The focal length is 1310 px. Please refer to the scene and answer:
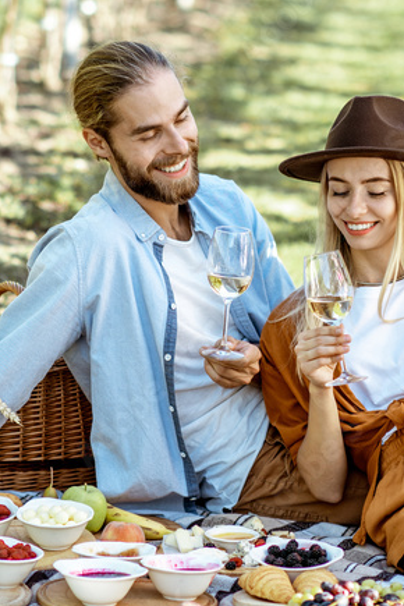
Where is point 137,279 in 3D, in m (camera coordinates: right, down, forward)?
(-0.19, -0.07, 3.79)

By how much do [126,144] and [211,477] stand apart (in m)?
1.03

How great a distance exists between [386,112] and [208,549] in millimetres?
1289

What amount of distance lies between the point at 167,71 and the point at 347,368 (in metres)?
1.00

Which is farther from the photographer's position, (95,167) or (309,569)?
(95,167)

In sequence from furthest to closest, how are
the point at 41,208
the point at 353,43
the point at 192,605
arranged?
the point at 353,43, the point at 41,208, the point at 192,605

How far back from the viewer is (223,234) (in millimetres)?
3359

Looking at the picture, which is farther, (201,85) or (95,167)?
(201,85)

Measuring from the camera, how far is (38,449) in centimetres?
410

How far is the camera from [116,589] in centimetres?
324

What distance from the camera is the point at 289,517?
156 inches

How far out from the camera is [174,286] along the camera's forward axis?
3.85 meters

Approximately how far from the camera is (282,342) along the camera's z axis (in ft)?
12.4

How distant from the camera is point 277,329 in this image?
3.81 meters

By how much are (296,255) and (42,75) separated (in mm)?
4695

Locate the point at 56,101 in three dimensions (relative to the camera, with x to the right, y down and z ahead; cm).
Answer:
(-115, -160, 1028)

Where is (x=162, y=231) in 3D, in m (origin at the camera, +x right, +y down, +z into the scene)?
(-0.12, -0.21, 3.86)

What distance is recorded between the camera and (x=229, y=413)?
393 centimetres

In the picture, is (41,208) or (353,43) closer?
(41,208)

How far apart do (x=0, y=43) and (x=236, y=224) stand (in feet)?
17.9

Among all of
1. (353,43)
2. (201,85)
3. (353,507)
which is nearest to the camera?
(353,507)

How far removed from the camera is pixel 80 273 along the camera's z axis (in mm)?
3729

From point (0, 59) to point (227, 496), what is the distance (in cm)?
570
